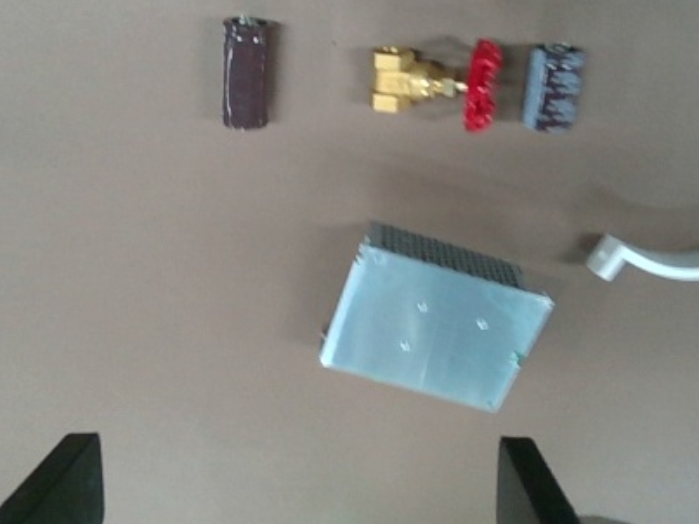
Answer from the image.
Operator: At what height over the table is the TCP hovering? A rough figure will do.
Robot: 289 millimeters
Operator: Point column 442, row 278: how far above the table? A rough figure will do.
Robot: 37 millimeters
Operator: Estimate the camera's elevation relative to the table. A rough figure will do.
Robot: 410 millimeters
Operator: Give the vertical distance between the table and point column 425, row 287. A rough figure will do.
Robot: 37 millimeters
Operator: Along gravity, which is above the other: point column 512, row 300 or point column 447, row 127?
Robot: point column 512, row 300
